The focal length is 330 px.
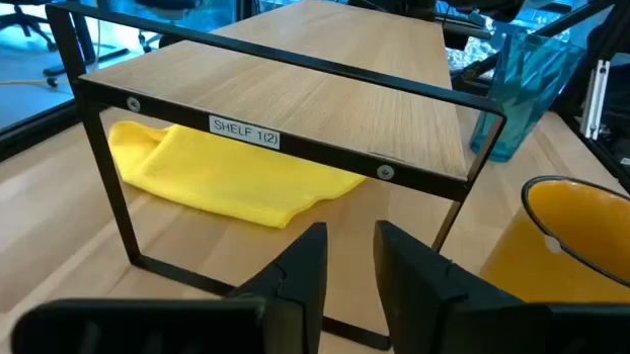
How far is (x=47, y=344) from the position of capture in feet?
0.119

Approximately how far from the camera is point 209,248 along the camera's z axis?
265mm

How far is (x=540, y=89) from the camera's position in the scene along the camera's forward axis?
0.406 meters

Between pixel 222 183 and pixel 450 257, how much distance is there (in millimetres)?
222

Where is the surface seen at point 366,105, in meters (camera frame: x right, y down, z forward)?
(0.028, -0.039, 0.178)

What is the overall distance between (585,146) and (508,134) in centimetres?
21.3

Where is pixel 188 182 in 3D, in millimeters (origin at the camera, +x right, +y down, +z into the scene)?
(-118, 5, 309)

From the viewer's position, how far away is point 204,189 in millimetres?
306

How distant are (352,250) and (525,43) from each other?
0.343 metres

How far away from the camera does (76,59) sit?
159 millimetres

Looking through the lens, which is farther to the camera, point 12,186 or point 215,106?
point 12,186

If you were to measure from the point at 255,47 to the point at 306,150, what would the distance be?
47 mm

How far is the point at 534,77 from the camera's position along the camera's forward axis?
40.4 centimetres

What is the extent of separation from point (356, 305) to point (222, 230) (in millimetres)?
128

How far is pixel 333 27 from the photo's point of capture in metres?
0.325

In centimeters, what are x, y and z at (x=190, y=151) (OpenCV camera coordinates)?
(-12.0, -2.5, 32.0)

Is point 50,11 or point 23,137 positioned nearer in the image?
point 50,11

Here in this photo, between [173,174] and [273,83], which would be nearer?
[273,83]

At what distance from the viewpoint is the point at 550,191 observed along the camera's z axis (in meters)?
0.244

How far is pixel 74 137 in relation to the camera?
0.361 meters

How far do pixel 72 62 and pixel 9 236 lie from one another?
17.6 cm

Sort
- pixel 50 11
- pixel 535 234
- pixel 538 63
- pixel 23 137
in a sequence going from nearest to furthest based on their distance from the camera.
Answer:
pixel 50 11
pixel 535 234
pixel 23 137
pixel 538 63

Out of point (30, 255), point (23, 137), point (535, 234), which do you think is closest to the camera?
point (535, 234)
